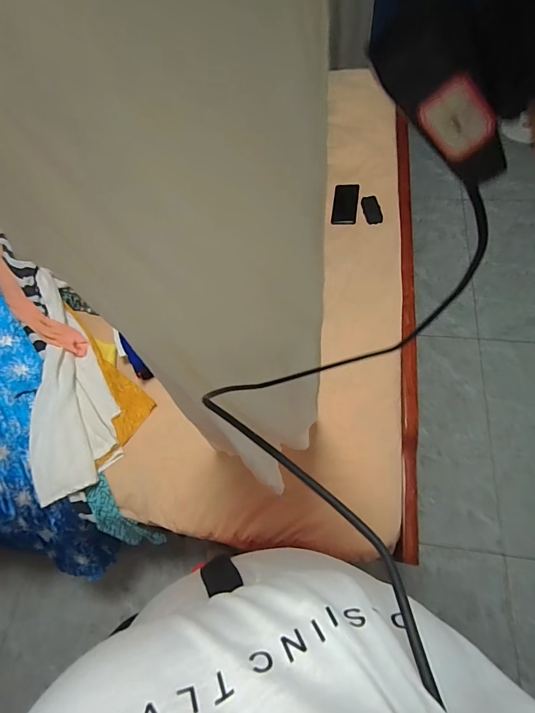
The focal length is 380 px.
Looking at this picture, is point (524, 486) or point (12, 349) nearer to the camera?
point (12, 349)

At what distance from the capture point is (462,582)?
1.160 m

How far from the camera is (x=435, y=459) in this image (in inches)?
53.19

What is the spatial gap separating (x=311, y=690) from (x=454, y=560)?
1.269m

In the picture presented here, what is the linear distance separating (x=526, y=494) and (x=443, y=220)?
1.344 meters

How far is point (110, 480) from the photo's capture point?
925 mm

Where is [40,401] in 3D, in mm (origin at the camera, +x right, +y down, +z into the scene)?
(-571, 114, 947)

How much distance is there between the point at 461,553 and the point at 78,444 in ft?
3.892

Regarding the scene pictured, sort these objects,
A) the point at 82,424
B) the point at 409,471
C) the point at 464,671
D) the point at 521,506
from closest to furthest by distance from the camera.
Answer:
the point at 464,671 → the point at 409,471 → the point at 82,424 → the point at 521,506

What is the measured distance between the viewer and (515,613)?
111.8 cm

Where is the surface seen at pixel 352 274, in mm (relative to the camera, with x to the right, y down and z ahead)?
(246, -236, 1084)

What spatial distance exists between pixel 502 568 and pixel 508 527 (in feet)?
0.428

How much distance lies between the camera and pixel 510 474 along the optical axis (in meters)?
1.287

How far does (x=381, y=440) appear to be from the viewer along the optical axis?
35.42 inches

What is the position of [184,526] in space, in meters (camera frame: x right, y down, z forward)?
(-0.194, 0.400, 0.883)

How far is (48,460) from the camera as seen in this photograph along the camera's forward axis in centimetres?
90.4

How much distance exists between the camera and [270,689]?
6.76 inches

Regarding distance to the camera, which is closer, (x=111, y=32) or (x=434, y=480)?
(x=111, y=32)

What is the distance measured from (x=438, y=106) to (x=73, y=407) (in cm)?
102.4

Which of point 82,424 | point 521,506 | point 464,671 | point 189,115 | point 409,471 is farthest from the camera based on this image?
point 521,506

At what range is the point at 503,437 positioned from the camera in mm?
1346

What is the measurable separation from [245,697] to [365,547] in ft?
2.363
